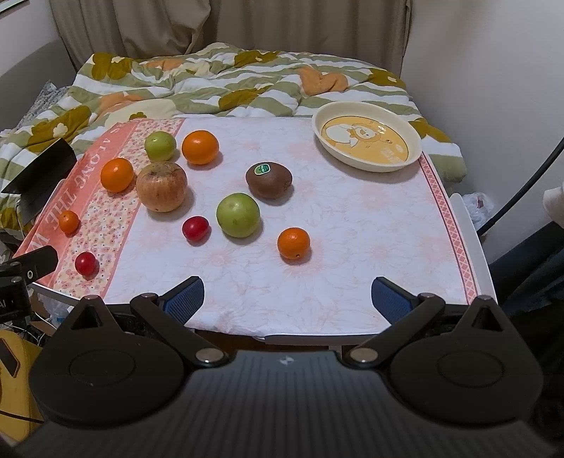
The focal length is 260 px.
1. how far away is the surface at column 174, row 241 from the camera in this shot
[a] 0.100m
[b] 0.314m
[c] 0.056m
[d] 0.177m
[b] 0.314m
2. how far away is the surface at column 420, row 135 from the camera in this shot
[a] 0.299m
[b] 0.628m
[b] 0.628m
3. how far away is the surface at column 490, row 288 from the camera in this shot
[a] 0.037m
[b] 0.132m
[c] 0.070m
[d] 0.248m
[d] 0.248m
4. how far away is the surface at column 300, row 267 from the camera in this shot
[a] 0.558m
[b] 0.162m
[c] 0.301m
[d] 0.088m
[c] 0.301m
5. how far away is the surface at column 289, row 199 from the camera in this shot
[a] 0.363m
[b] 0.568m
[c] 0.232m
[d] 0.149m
[a] 0.363m
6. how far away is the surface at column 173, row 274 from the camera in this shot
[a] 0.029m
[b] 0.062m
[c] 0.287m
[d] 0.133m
[c] 0.287m
